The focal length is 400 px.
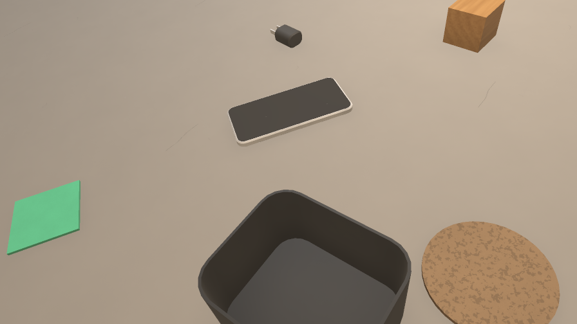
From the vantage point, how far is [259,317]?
0.329m

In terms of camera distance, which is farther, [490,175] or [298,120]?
[298,120]

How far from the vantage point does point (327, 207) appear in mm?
307

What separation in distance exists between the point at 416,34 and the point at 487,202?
0.975 feet

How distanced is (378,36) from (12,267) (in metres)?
0.526

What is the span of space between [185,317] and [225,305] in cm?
3.9

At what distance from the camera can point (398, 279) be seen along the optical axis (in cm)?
30.6

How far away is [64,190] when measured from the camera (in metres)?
0.456

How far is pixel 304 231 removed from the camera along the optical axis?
359 mm

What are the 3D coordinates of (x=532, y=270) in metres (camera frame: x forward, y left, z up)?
(0.323, -0.195, -0.087)

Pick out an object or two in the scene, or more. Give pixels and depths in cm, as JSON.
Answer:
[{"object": "charger", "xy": [287, 35], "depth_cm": 58.1}, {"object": "coaster", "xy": [489, 276], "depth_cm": 32.5}, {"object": "phone", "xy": [288, 111], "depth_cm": 48.7}, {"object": "cube", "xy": [472, 23], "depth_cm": 50.7}]

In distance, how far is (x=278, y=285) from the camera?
34.5 cm

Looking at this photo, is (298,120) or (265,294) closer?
(265,294)

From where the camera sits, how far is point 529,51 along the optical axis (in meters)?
0.516

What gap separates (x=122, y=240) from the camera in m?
0.402

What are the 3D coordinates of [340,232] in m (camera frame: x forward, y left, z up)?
(0.318, -0.041, -0.055)

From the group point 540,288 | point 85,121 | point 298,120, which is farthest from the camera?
point 85,121

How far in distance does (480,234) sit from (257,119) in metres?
0.269
